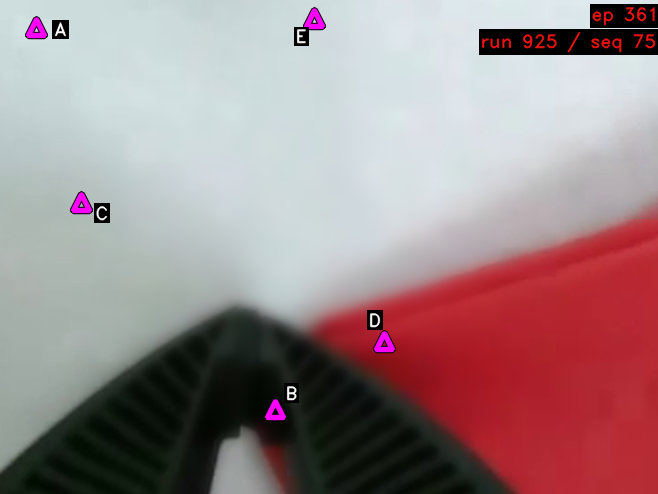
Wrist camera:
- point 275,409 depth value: 11 centimeters
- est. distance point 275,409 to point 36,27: 7 centimeters
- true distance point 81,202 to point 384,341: 5 centimeters
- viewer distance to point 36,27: 12 centimeters
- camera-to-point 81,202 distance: 12 centimeters
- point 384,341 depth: 13 centimeters
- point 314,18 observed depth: 12 centimeters
